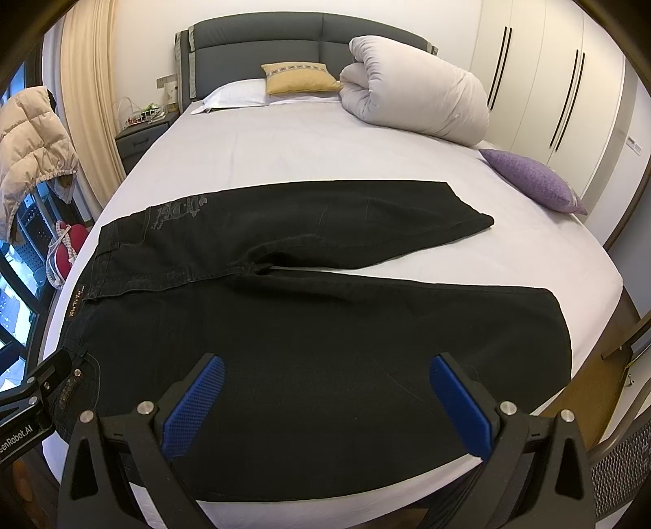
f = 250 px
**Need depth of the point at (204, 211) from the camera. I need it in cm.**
33.7 centimeters

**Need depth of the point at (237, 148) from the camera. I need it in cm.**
54.2 centimeters

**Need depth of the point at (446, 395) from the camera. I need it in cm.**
8.6 centimeters

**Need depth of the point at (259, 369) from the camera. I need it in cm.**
20.4 centimeters

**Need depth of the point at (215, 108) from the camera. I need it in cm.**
101.5 centimeters

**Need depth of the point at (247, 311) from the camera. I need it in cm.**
23.9 centimeters

